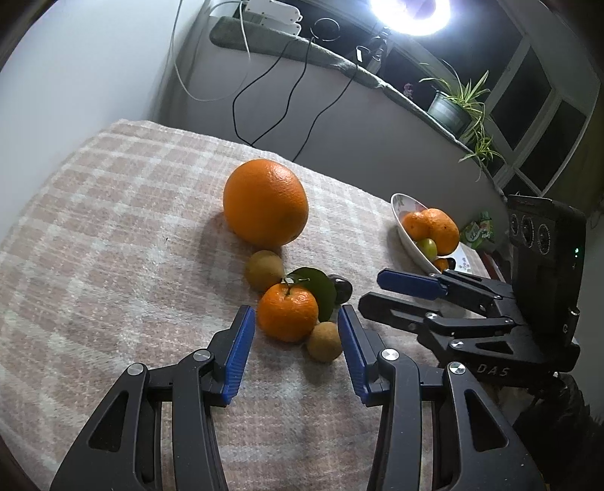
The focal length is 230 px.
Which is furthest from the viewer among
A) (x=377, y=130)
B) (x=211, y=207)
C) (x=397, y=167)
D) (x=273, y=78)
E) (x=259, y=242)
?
(x=397, y=167)

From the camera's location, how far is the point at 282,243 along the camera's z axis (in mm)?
177

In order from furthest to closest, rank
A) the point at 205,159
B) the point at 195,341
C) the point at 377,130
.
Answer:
the point at 377,130, the point at 205,159, the point at 195,341

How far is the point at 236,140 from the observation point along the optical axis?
0.53 m

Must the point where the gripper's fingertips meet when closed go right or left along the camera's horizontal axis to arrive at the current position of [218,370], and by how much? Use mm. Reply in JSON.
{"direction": "left", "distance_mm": 28}

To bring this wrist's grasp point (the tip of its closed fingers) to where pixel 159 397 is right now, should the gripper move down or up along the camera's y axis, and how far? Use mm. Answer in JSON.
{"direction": "down", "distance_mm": 18}

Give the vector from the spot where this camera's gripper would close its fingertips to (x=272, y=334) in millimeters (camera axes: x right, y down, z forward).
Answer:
(-15, 15, 1)

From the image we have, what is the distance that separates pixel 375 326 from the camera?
0.18 metres

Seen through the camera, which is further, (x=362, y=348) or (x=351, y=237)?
(x=351, y=237)

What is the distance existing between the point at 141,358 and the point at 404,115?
0.70m

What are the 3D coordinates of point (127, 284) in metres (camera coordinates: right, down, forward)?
(-0.107, 0.021, 0.116)

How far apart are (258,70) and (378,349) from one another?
55.8 centimetres

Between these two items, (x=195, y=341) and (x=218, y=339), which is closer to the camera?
(x=218, y=339)

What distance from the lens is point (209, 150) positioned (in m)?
0.25

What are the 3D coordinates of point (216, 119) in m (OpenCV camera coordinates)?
(-0.200, -0.324, 0.481)

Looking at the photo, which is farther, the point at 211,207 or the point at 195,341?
the point at 211,207

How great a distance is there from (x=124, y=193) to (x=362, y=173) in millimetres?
625

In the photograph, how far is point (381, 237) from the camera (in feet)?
0.94

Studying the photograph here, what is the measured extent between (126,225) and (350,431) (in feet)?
0.70

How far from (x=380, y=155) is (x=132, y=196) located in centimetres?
62.6

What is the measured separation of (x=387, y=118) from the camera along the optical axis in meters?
0.51

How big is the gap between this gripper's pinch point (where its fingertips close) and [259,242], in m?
0.06

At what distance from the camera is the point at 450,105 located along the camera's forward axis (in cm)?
51.6

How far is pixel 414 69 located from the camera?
906mm

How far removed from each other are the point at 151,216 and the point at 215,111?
1.468 feet

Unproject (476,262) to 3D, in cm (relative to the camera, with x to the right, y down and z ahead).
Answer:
(43.0, 2.8, 43.8)

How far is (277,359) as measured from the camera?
0.13 metres
